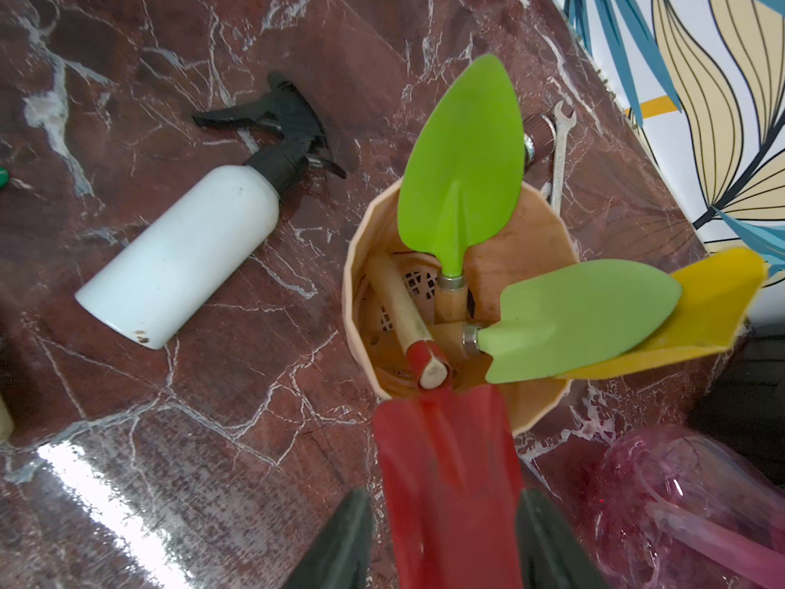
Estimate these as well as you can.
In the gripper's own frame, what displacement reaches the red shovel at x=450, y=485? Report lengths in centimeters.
right: 0.2 centimetres / down: 4.5 centimetres / forward: 4.1 centimetres
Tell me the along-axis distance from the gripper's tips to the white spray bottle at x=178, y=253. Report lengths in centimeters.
13.2 centimetres
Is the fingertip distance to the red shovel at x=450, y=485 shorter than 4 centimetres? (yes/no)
no
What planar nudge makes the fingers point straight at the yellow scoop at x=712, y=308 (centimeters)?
right: 10.3 centimetres / up: 2.3 centimetres
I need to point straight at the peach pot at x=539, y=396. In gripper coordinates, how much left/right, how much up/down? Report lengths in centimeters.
right: 5.1 centimetres / down: 4.2 centimetres
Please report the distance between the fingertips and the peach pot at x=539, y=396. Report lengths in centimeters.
11.2 centimetres
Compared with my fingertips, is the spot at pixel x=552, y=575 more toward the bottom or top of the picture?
bottom
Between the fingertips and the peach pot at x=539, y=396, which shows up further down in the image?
the fingertips
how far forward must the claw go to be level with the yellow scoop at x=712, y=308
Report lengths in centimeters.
6.2 centimetres
